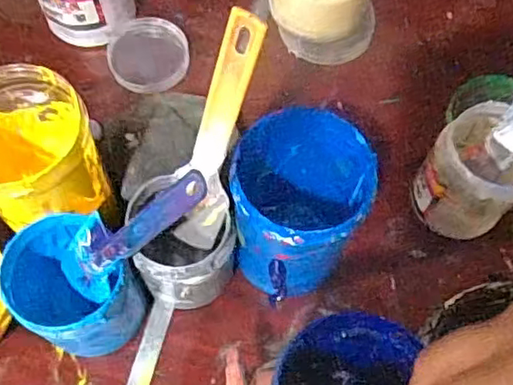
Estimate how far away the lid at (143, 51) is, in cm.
59.2
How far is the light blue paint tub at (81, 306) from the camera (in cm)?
45.4
